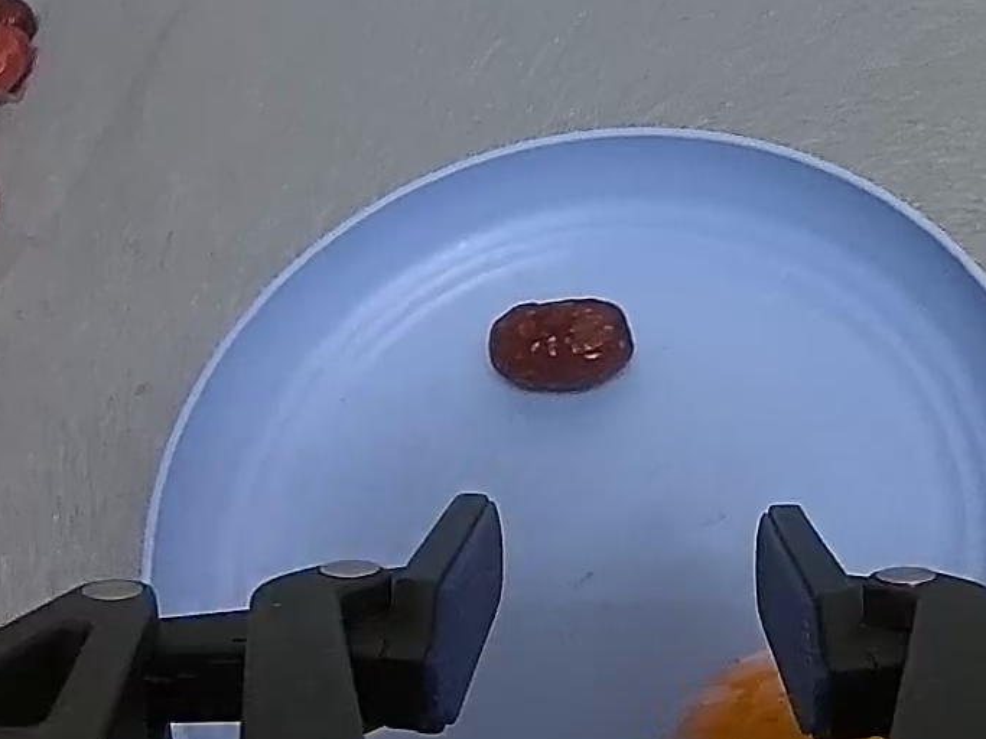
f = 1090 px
[request] Is the dark red date at pixel 570,344's width under 10 mm? (Y/N)
[reply] N
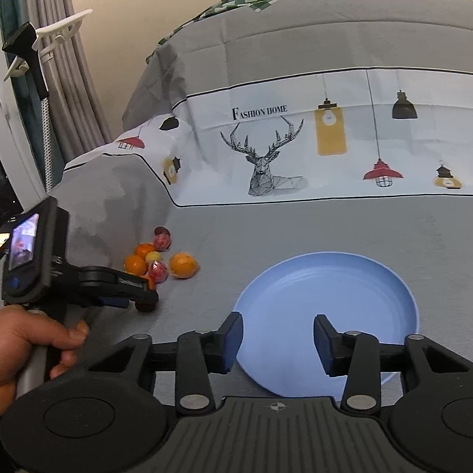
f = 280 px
[request] Is the orange at pixel 183,265's width under 100 mm? (Y/N)
[reply] Y
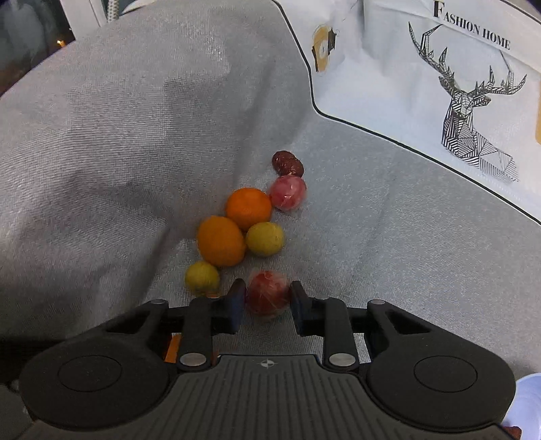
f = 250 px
[request] Is the red fruit at pixel 288,190's width under 42 mm? (Y/N)
[reply] Y
